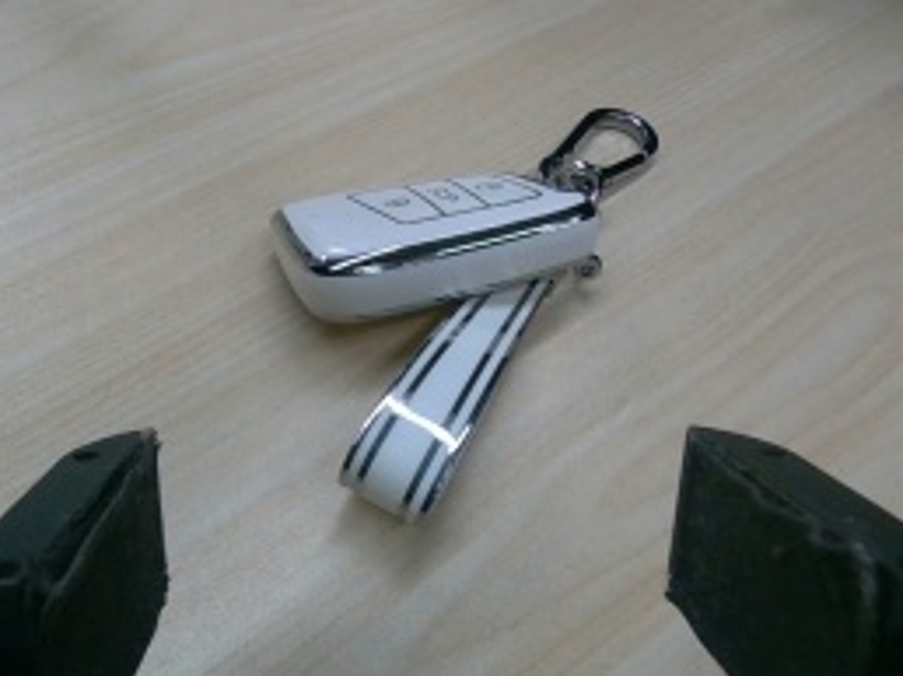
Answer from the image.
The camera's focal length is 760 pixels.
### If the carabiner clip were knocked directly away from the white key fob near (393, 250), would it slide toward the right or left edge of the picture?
right

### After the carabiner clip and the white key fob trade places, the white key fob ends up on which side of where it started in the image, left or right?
right

